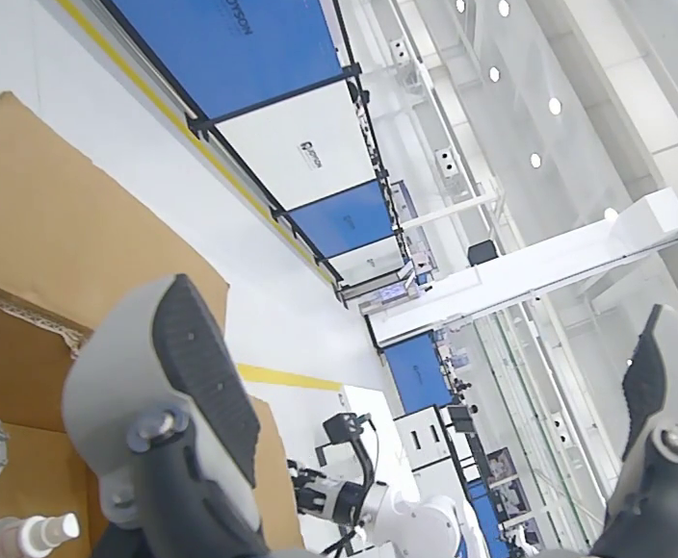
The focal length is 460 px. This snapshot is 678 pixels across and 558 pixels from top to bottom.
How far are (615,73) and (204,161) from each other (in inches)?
185.21

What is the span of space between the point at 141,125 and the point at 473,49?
6.865 m

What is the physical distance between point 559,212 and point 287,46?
5.587 metres

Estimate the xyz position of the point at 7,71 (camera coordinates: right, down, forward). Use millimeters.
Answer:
(-1056, -663, 1633)

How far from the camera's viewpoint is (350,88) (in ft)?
10.286

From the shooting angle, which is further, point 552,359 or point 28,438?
point 552,359

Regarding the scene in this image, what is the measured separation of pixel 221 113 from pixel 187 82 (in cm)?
31.7

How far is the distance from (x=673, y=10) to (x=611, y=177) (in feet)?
6.622

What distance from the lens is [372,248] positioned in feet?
17.501

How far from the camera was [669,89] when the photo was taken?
4.640 meters

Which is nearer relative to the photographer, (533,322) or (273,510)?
(273,510)

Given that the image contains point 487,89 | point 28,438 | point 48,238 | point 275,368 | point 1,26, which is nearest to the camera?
point 48,238

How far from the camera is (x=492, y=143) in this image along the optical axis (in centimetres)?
737.7

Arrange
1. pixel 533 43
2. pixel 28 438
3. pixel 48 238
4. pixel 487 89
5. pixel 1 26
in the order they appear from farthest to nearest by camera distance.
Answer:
pixel 487 89, pixel 533 43, pixel 1 26, pixel 28 438, pixel 48 238

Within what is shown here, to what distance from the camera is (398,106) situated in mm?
7361

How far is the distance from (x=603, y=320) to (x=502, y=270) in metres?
2.262

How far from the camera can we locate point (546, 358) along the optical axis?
22.513 ft

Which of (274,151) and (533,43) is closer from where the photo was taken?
(274,151)

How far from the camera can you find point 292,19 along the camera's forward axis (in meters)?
2.569

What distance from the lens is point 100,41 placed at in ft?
7.557

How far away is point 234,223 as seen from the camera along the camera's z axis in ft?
10.742

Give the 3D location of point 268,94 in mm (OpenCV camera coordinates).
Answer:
(-435, -1159, 3012)

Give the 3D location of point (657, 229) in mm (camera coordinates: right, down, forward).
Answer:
(3508, -563, 4555)
